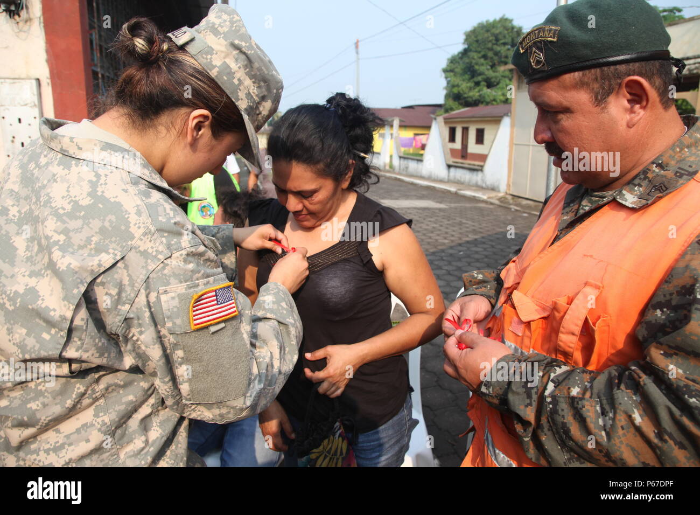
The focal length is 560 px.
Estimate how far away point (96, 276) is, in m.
0.73
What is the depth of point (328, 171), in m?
1.22
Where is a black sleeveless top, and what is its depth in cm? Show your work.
Pixel: (343, 316)
Edge pixels: (357, 192), (359, 431)
Size in the image = sqrt((359 - 357)^2 + (431 - 192)^2) = 239 px
True size: about 52.8 cm
Distance = focal length * true size / size in the image = 560 * 52.8 / 239 = 123.7 cm
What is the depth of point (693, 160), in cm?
84.0
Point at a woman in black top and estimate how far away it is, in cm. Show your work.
Pixel: (345, 281)
Edge pixels: (320, 107), (370, 463)
Size in the image = sqrt((370 - 320)^2 + (463 - 107)^2) = 359 px
True size: about 79.6 cm
Distance = focal length * true size / size in the image = 560 * 79.6 / 359 = 124.2 cm
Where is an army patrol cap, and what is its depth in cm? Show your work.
Pixel: (235, 69)
Edge pixels: (207, 14), (260, 169)
Size in the image = sqrt((260 - 207)^2 + (169 - 14)^2) = 164 px
True size: about 25.3 cm
Distance = focal length * true size / size in the image = 560 * 25.3 / 164 = 86.4 cm
